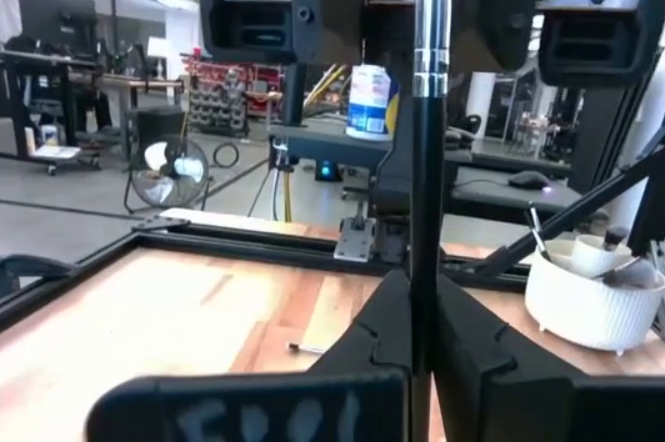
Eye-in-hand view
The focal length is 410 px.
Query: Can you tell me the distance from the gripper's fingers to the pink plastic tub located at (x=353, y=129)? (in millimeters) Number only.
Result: not in frame
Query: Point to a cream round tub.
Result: (x=595, y=299)
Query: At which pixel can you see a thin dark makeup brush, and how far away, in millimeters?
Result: (x=423, y=142), 87 mm
